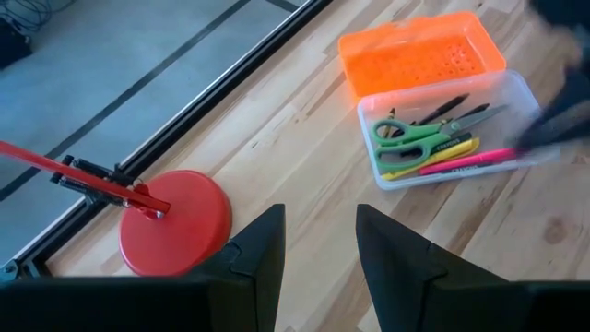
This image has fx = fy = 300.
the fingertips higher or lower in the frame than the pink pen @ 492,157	lower
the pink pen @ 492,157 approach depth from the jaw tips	25.7 cm
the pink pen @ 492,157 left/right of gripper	right
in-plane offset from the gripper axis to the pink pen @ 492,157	23.4 cm right and 5.8 cm down
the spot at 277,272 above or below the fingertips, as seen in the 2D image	below
